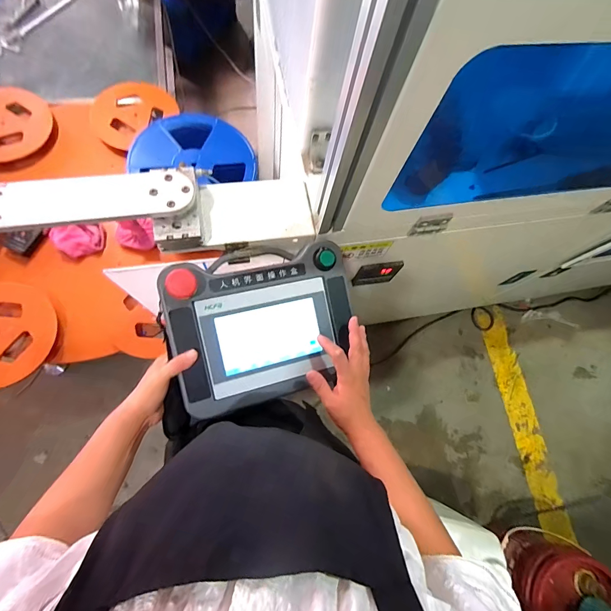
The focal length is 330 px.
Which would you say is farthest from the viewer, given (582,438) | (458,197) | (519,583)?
(582,438)

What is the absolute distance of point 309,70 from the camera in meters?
0.440

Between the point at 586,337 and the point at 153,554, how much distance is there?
183.5cm

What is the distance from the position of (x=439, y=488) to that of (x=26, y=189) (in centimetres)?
154.6

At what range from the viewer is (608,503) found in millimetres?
1300

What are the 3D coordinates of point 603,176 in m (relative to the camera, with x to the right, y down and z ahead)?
(0.531, -0.230, 0.584)

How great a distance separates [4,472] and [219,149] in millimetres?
1385

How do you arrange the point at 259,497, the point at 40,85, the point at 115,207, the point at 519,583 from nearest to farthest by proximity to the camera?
the point at 259,497 → the point at 115,207 → the point at 519,583 → the point at 40,85

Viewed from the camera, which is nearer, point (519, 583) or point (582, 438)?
point (519, 583)

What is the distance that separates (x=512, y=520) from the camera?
1.284 meters

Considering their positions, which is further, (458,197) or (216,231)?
(458,197)

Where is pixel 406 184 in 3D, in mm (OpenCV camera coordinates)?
(181, -218, 589)

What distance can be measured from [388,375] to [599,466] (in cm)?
92.5

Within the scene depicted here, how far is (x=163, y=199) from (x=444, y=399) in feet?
4.436

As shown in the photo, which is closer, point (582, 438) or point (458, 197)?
point (458, 197)

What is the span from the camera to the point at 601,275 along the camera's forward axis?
143.4 cm

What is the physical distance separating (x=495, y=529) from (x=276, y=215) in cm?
145.4

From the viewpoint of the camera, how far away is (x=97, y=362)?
134.4 centimetres

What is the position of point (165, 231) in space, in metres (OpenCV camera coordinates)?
(-0.201, -0.106, 0.472)

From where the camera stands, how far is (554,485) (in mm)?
1291

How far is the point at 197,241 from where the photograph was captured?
0.483m

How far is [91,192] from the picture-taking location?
44.2cm

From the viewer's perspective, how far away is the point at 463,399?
1.381m
